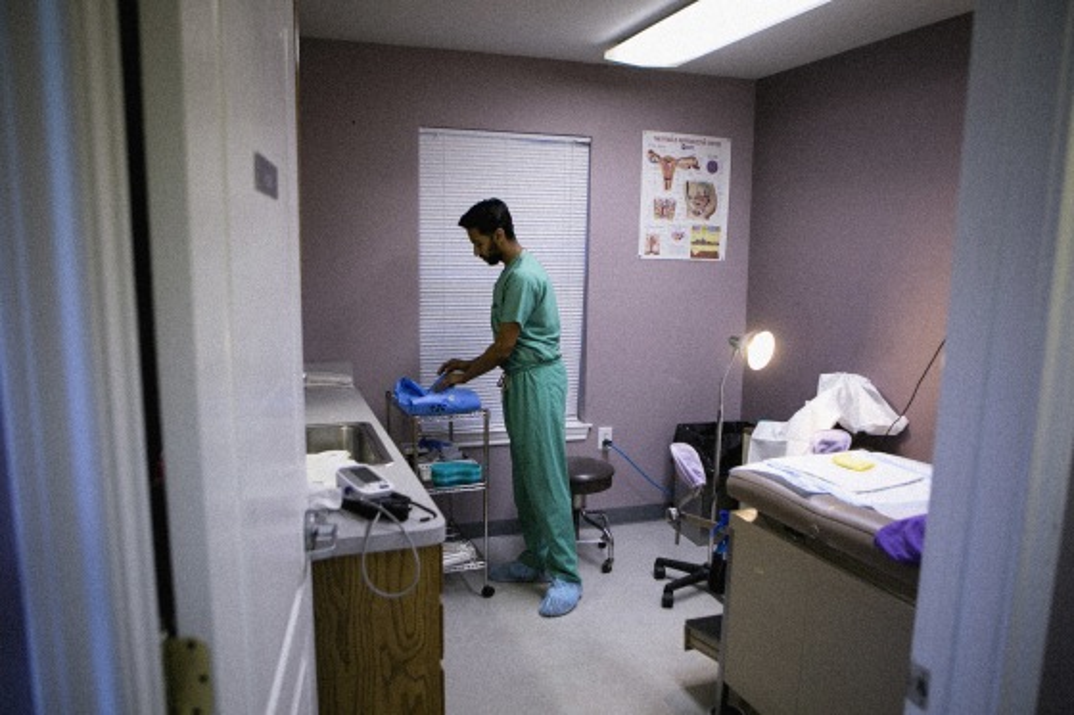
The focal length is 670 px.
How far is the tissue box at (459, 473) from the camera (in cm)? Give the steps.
Edge pixels: (430, 475), (482, 470)
True span ≈ 22.4 cm
Apparent span = sqrt((482 - 430)^2 + (475 - 470)^2) = 52 px
Depth = focal length * true span / apparent span = 670 * 22.4 / 52 = 288.6 cm
